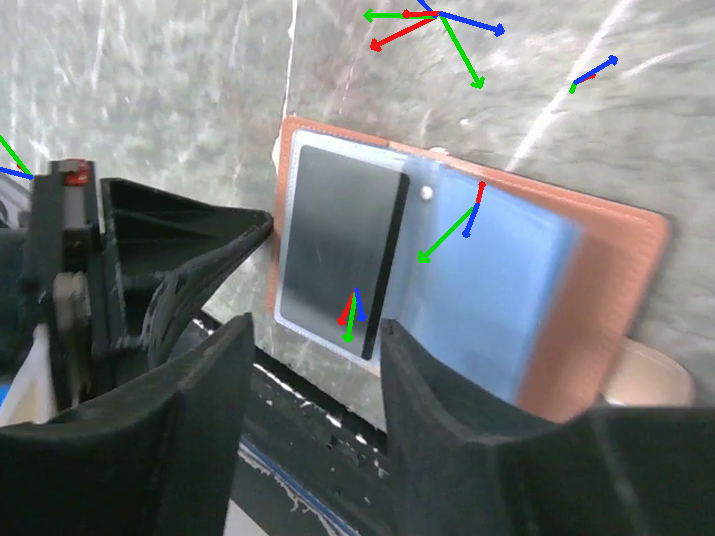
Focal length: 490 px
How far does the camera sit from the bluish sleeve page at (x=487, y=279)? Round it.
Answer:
18 cm
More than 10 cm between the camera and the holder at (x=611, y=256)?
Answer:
yes
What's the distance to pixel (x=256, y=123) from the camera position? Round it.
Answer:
24 cm
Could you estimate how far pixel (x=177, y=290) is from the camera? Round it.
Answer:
18 cm
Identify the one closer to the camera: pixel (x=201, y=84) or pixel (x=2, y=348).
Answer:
pixel (x=2, y=348)
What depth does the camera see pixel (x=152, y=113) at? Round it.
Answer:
30 cm
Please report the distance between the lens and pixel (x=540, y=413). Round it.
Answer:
18 cm
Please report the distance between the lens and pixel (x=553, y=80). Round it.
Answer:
16 cm
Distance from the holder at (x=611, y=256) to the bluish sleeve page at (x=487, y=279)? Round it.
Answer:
4 cm
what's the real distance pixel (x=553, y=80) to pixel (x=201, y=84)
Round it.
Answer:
19 cm
